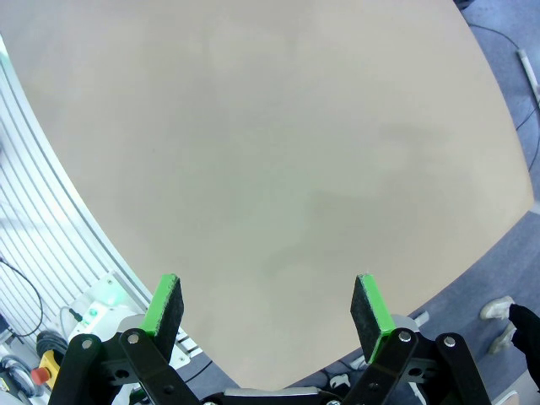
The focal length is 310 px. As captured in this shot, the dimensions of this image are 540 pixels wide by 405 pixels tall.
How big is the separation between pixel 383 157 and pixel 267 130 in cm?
15.3

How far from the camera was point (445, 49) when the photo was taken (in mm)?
349

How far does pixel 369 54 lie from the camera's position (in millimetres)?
347

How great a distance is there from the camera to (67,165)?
0.354 m

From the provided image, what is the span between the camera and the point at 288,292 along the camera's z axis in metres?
0.412

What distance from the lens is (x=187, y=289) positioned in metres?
0.402

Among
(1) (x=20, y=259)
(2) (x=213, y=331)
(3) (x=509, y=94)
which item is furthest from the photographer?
(3) (x=509, y=94)

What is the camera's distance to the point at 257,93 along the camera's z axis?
0.351 meters

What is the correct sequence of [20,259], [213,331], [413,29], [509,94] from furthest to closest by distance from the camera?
[509,94] > [20,259] > [213,331] > [413,29]

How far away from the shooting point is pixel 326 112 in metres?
0.361

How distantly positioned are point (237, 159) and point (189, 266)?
6.07 inches

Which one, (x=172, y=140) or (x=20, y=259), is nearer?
(x=172, y=140)

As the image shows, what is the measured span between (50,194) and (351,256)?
0.552 meters

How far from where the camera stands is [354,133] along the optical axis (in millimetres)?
369

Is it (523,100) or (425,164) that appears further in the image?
(523,100)

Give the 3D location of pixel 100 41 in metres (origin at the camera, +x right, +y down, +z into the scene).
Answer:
(-0.224, -0.218, 0.321)

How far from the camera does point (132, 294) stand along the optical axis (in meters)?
0.552

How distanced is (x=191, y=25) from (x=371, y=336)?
14.87 inches

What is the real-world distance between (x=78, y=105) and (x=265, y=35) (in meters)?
0.260

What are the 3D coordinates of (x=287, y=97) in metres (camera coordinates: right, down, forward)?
(0.020, -0.133, 0.354)

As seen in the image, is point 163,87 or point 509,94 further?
point 509,94

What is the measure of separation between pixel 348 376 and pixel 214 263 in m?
1.467

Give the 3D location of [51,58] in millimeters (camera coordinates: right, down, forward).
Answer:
(-310, -210, 318)
